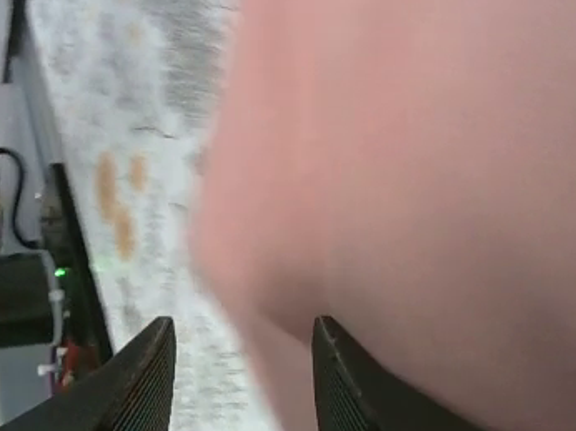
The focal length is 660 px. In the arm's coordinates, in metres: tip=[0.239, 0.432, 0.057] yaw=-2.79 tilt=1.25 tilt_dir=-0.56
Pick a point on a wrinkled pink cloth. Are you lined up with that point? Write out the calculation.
Wrinkled pink cloth: pixel (493, 155)
Going straight down, the gripper lands at: (290, 327)
Gap right in the picture ~ 0.052 m
Gap up in the picture ~ 0.036 m
Picture right, in the arm's axes = (cos(yaw), sin(yaw)) = (cos(-2.79), sin(-2.79)) = (-0.939, -0.344)
Picture up, in the arm's axes = (-sin(yaw), cos(yaw)) = (0.344, -0.939)
Move = gap right * picture right + gap up * picture up = 0.052 * (-0.939, -0.344) + 0.036 * (0.344, -0.939) = (-0.036, -0.052) m
Target = tip + move = (0.239, 0.432) + (-0.036, -0.052) = (0.203, 0.380) m
Distance to move = sqrt((-0.036)**2 + (-0.052)**2) = 0.063 m
Lined up (within 0.02 m)? 0.063 >= 0.02, so no
